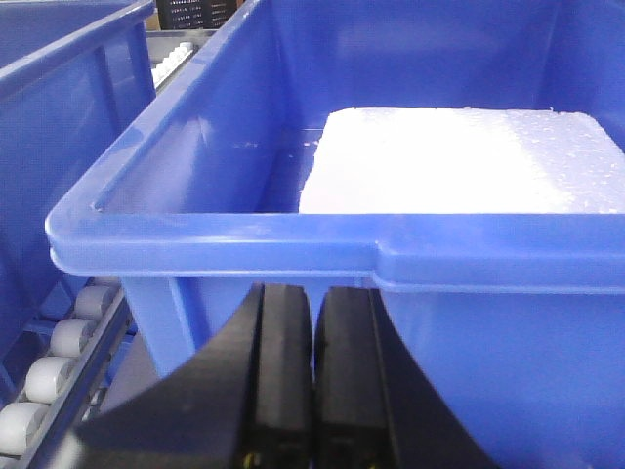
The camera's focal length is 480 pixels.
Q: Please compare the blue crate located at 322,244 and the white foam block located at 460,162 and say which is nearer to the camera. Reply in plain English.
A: Out of the blue crate located at 322,244 and the white foam block located at 460,162, closest to the camera is the blue crate.
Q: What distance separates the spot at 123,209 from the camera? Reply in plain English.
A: In camera coordinates, the spot at 123,209 has a depth of 0.188 metres.
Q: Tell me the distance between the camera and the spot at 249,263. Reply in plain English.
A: Along the camera's viewing axis, the spot at 249,263 is 0.151 metres out.
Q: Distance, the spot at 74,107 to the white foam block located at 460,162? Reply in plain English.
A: Measured point to point, the spot at 74,107 and the white foam block located at 460,162 are 0.318 metres apart.
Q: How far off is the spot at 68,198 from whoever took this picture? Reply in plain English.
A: The range from the camera to the spot at 68,198 is 0.175 metres.
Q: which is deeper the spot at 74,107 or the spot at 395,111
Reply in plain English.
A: Of the spot at 74,107 and the spot at 395,111, the camera is farther from the spot at 395,111.
